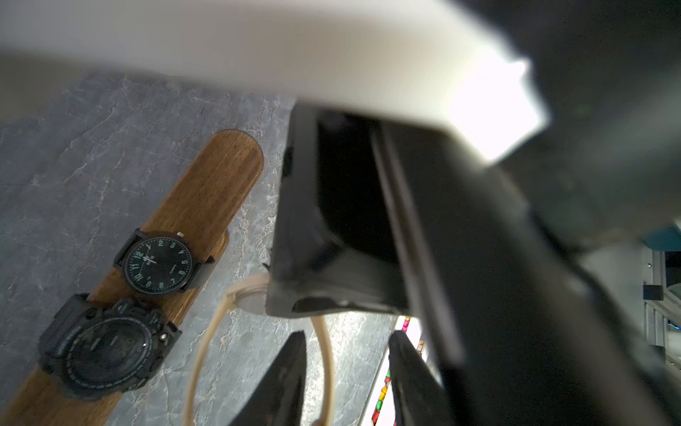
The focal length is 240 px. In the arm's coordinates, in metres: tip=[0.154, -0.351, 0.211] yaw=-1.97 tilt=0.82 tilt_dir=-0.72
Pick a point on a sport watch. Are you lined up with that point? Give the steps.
Sport watch: pixel (106, 346)
Going straight down, the gripper lands at: (288, 309)
Error right in the image ≈ -0.118 m
Error up in the image ≈ -0.010 m
Image right, in the arm's axes = (cos(yaw), sin(yaw)) = (cos(-1.97), sin(-1.97)) = (-0.389, -0.921)
Image up, in the arm's axes = (-sin(yaw), cos(yaw)) = (0.921, -0.389)
Move = error right · image right + error up · image up = -0.118 · (-0.389, -0.921) + (-0.010) · (0.921, -0.389) = (0.037, 0.113) m
New position = tip + move = (0.154, -0.351) + (0.037, 0.113) = (0.191, -0.238) m
Length of the move = √(0.037² + 0.113²) = 0.119 m
Lined up (within 0.02 m)? 0.119 ≥ 0.02, so no
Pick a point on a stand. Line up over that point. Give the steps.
Stand: pixel (206, 192)
Going straight down, the gripper lands at: (288, 309)
Error right in the image ≈ -0.081 m
Error up in the image ≈ 0.092 m
Image right, in the arm's axes = (cos(yaw), sin(yaw)) = (cos(-1.97), sin(-1.97)) = (-0.389, -0.921)
Image up, in the arm's axes = (-sin(yaw), cos(yaw)) = (0.921, -0.389)
Move = error right · image right + error up · image up = -0.081 · (-0.389, -0.921) + 0.092 · (0.921, -0.389) = (0.116, 0.039) m
New position = tip + move = (0.154, -0.351) + (0.116, 0.039) = (0.270, -0.312) m
Length of the move = √(0.116² + 0.039²) = 0.122 m
Lined up before the move (within 0.02 m)? 0.122 ≥ 0.02, so no
